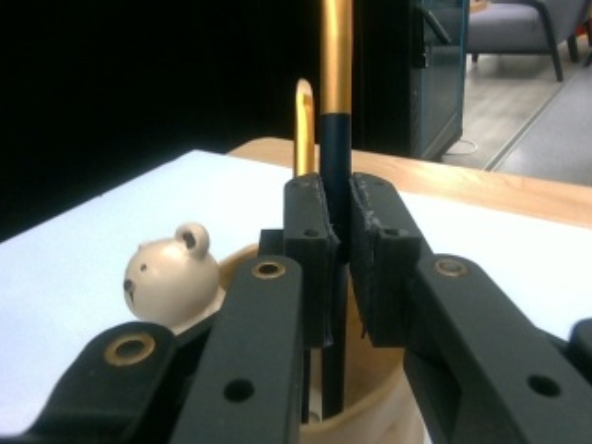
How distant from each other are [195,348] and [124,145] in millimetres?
1097

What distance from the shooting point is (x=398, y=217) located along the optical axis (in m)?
0.085

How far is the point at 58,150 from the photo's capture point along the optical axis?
929mm

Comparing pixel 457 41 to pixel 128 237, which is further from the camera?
pixel 457 41

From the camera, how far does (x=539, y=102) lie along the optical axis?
242.7 cm

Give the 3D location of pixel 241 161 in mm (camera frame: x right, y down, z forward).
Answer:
(-57, -63, 425)

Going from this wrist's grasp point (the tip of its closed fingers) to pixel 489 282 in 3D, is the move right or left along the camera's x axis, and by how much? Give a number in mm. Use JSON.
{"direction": "right", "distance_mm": 22}

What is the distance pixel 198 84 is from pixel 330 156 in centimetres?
121.5

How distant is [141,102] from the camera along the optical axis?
3.491ft

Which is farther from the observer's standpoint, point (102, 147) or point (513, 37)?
point (513, 37)

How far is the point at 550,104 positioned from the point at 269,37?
6.322ft

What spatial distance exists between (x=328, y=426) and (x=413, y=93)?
1.403m

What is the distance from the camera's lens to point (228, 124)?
1.346 metres

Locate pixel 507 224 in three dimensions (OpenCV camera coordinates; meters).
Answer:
(0.142, 0.002, 0.264)

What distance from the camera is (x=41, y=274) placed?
0.301m

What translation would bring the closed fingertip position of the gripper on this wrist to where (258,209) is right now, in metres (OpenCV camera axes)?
(-0.043, -0.016, 0.222)

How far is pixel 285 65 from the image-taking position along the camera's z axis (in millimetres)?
1324

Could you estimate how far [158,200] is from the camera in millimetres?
377

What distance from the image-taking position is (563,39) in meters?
2.843

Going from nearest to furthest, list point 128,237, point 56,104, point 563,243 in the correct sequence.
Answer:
point 563,243 < point 128,237 < point 56,104

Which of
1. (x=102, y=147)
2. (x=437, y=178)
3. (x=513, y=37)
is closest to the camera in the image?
(x=437, y=178)

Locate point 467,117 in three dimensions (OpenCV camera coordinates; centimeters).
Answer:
(103.0, -62.9, 238.6)

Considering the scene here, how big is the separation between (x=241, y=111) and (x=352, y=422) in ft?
4.442

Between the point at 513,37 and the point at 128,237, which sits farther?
the point at 513,37

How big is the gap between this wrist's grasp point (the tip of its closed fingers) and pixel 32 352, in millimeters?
213

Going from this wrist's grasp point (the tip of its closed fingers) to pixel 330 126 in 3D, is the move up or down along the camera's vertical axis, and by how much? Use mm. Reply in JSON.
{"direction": "up", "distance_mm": 30}

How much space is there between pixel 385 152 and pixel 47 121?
1019 millimetres
